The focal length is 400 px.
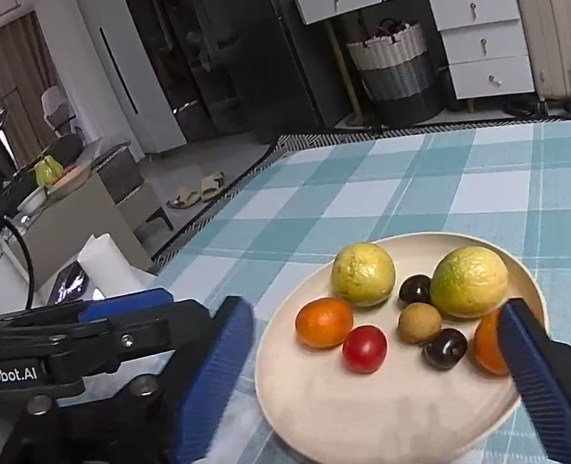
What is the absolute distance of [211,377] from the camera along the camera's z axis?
0.093 metres

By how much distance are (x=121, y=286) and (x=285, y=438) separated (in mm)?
442

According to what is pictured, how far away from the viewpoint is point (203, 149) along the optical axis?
2.598 metres

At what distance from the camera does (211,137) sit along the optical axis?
2541 mm

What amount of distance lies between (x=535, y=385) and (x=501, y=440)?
11.3cm

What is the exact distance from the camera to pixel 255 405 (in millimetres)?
257

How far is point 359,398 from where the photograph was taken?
213 mm

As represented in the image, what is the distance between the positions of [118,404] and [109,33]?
3.045m

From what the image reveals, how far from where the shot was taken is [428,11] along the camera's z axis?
1.361 meters

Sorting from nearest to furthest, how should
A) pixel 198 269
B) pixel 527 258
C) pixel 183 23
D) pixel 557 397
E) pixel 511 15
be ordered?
pixel 557 397
pixel 527 258
pixel 198 269
pixel 511 15
pixel 183 23

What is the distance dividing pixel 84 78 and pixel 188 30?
113.7 cm

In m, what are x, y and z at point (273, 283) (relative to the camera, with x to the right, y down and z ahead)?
(-0.011, 0.046, 0.353)

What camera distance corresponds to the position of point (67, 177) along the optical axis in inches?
41.42

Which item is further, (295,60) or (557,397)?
(295,60)

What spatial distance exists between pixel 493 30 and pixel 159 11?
1906 mm

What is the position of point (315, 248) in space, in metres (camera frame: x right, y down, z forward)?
(0.028, 0.015, 0.368)

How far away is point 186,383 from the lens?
3.34 inches

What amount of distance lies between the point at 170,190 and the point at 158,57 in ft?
2.975

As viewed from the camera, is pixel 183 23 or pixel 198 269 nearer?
pixel 198 269

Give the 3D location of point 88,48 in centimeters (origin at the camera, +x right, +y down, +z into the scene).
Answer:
(-159.9, -133.0, 257.4)

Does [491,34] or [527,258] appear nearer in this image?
[527,258]

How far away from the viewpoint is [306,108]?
179.3 cm

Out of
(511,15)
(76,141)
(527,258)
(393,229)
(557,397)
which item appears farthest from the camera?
(76,141)
